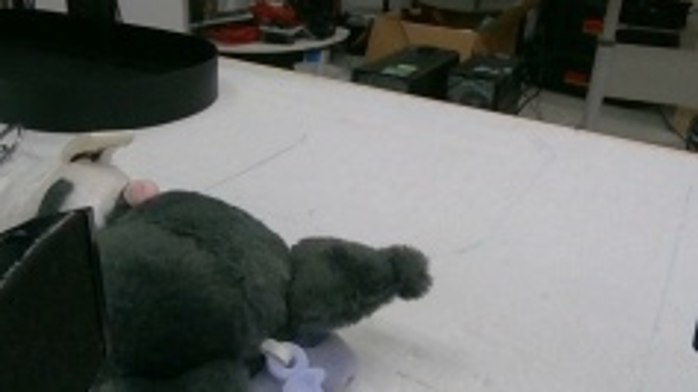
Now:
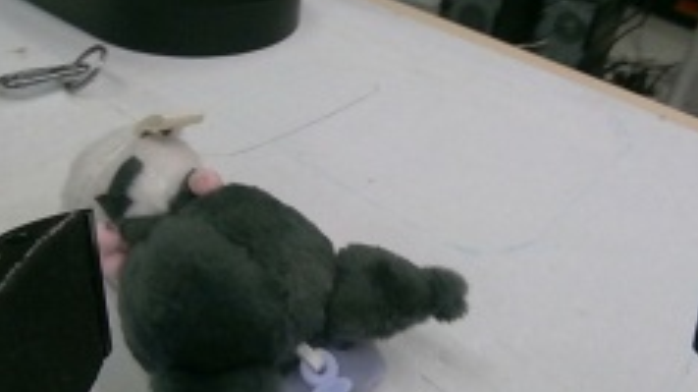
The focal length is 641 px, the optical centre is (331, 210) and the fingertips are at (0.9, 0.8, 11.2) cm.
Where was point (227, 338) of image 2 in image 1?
[184, 331]
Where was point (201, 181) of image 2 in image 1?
[138, 190]
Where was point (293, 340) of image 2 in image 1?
[255, 330]
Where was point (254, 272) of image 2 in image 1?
[206, 259]
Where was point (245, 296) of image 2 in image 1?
[199, 282]
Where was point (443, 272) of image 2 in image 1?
[401, 249]
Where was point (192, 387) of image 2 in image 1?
[151, 388]
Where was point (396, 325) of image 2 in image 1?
[362, 306]
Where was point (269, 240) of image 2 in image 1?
[217, 230]
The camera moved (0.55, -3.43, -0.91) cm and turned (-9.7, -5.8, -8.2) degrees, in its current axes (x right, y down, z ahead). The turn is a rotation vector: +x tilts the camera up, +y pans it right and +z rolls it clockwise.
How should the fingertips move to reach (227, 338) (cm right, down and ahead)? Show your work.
In image 1: (184, 331)
Lens distortion: small
Without the rotation = (184, 331) rotated by (9.7, 5.8, 8.2) degrees = (245, 203)
Shift in y = 203 - 338 = -135 px
Pixels from centre = 203 - 210 = -7 px
Depth = (focal length × move down - pixels from centre × move ahead) / shift = (641 × (-3.43) - (-7) × (-0.91)) / (-135) = (-2198.63 - 6.37) / (-135) = -2205 / (-135) = 16.3 cm
Right of the camera = (x - centre x) × depth / focal length = (227 - 331) × 16.3 / 641 = -2.6 cm
Down from the camera = (y - centre y) × depth / focal length = (338 - 210) × 16.3 / 641 = 3.3 cm
Offset = (right, down, depth) - fingertips = (-2.6, 3.3, 16.3) - (0.9, 0.8, 11.2) = (-3.5, 2.5, 5.1) cm
If I closed now, would that point be between the fingertips? no
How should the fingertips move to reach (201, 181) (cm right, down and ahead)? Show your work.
In image 1: (138, 190)
Lens distortion: small
Without the rotation = (138, 190) rotated by (9.7, 5.8, 8.2) degrees = (216, 59)
Shift in y = 59 - 181 = -122 px
Pixels from centre = 59 - 210 = -151 px
Depth = (focal length × move down - pixels from centre × move ahead) / shift = (641 × (-3.43) - (-151) × (-0.91)) / (-122) = (-2198.63 - 137.41) / (-122) = -2336.04 / (-122) = 19.1 cm
Right of the camera = (x - centre x) × depth / focal length = (201 - 331) × 19.1 / 641 = -3.9 cm
Down from the camera = (y - centre y) × depth / focal length = (181 - 210) × 19.1 / 641 = -0.9 cm
Offset = (right, down, depth) - fingertips = (-3.9, -0.9, 19.1) - (0.9, 0.8, 11.2) = (-4.8, -1.7, 7.9) cm
If I closed now, would that point be between the fingertips? no
